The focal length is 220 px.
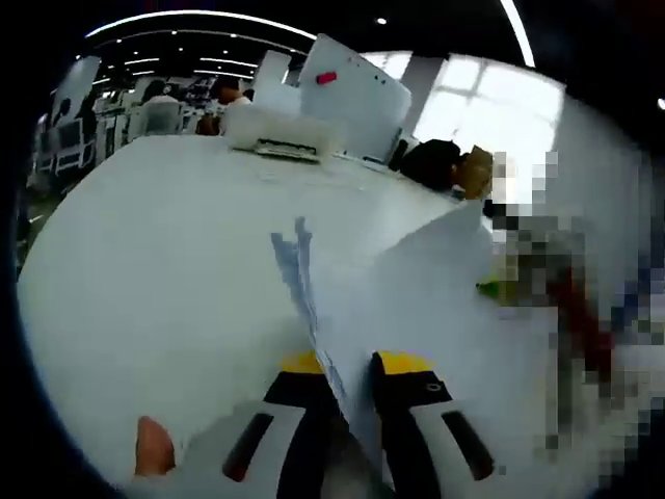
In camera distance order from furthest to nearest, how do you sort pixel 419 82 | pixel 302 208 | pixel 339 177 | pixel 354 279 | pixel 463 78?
pixel 419 82, pixel 463 78, pixel 339 177, pixel 302 208, pixel 354 279

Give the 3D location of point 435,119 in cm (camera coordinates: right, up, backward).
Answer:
(114.1, 178.2, -242.7)

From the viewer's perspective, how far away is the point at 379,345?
0.515ft

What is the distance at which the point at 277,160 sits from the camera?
0.576 m

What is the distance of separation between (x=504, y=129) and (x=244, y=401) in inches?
114.32

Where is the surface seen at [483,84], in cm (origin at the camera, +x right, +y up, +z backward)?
(169.3, 212.6, -180.6)

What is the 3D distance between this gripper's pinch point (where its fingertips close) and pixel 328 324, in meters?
0.038

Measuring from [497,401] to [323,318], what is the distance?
0.574 ft

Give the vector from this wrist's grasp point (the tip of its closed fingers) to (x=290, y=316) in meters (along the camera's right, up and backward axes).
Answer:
(-0.045, -0.001, -0.037)

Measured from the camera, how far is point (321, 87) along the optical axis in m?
0.885

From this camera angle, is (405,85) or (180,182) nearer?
(180,182)

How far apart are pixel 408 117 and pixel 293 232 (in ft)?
10.616

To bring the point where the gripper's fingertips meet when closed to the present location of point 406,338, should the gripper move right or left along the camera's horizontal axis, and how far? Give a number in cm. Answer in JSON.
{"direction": "right", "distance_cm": 4.9}

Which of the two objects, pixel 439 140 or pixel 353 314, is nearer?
pixel 353 314

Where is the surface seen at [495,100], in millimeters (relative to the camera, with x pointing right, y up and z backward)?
(1753, 1836, -1763)

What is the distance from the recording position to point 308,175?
1.747ft

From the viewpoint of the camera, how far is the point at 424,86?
7.970ft

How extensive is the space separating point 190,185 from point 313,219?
0.225 metres

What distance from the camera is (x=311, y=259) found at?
0.764 ft

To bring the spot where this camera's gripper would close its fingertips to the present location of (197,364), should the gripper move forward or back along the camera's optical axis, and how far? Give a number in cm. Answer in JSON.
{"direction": "back", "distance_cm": 2.7}

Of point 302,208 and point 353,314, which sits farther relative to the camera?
point 302,208

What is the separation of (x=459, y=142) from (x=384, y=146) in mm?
1492

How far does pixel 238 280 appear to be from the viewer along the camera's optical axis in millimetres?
171

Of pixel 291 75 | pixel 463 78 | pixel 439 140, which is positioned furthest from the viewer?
pixel 291 75

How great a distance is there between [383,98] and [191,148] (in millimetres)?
1185

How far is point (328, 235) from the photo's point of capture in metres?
0.294

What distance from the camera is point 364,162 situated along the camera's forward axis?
3.633 feet
